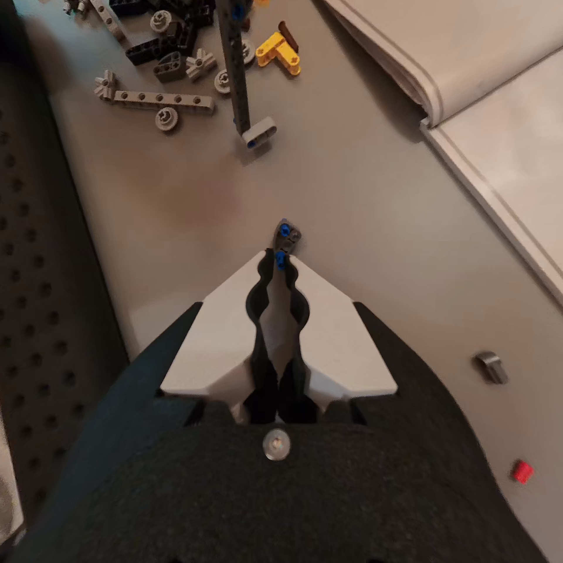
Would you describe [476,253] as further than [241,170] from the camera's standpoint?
No

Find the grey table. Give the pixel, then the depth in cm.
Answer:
(350,213), 15.6 cm

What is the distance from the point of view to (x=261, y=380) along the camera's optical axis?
0.154 metres

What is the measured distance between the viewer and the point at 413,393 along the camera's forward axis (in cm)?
6.3

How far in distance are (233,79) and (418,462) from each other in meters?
0.169

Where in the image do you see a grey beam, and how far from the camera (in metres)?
(161, 99), 0.185 metres

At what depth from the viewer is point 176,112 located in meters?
0.186

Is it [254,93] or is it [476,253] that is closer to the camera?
[476,253]

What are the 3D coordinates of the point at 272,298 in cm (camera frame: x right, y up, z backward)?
(-0.6, -1.2, -16.0)

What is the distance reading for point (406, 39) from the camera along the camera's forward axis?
143mm

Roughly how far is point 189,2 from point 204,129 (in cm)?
10.3

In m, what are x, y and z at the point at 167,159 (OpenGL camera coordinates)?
(-0.089, 0.096, -0.184)

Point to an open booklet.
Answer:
(456, 76)

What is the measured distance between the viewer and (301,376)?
7.1 centimetres

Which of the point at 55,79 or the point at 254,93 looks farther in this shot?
the point at 55,79

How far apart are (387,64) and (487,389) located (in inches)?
8.14

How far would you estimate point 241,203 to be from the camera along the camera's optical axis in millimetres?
170

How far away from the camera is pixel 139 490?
0.043 m

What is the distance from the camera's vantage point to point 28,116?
0.188 metres

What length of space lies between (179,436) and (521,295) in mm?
181
